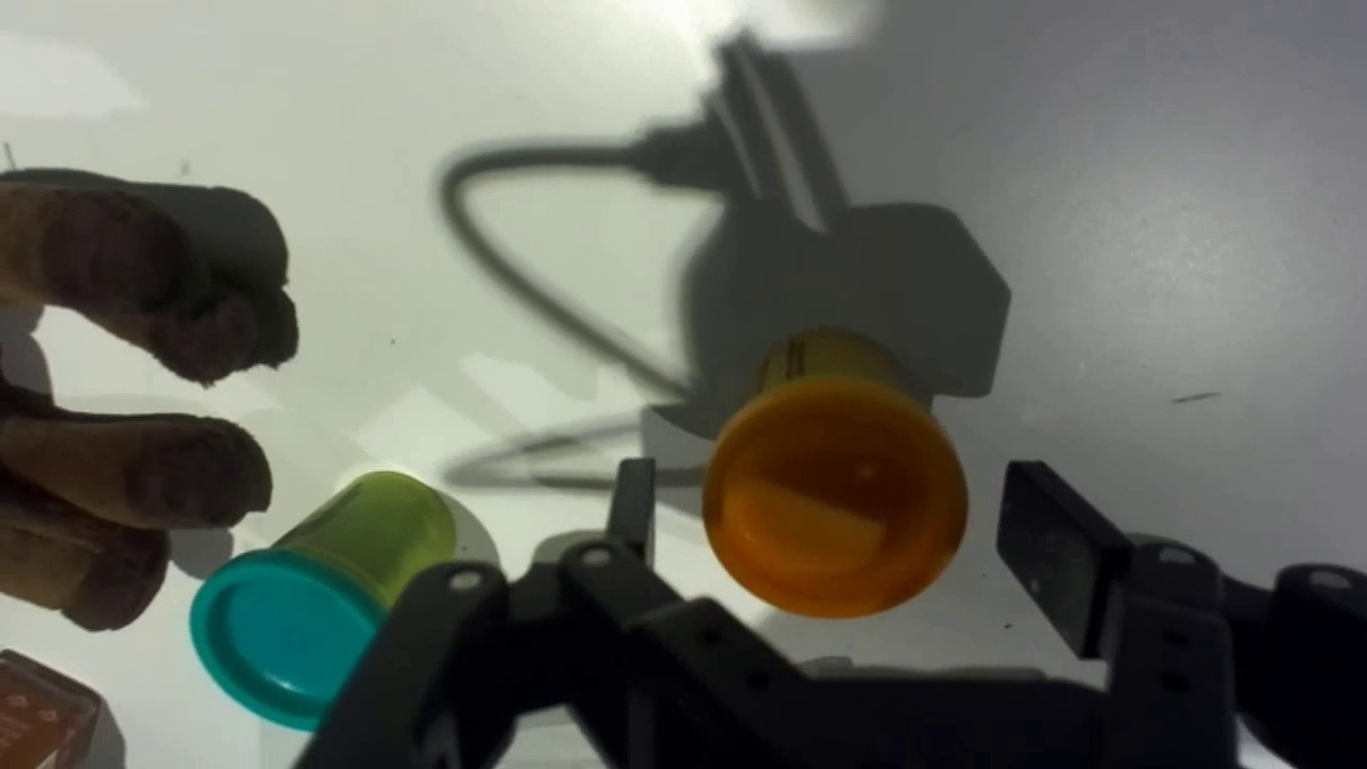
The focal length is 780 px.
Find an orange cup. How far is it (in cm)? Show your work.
Location: (833, 487)
Edges: (732, 417), (953, 555)
Span in the image = sqrt((953 - 732)^2 + (555 - 417)^2) = 261 px
True span: about 5.1 cm
Depth = focal length * true span / span in the image = 780 * 5.1 / 261 = 15.2 cm
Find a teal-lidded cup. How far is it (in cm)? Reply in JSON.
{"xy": [296, 599], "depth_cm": 18.7}
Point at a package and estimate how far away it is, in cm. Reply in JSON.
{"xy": [49, 706], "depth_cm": 28.1}
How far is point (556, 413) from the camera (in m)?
0.217
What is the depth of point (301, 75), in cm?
18.5
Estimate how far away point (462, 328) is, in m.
0.209
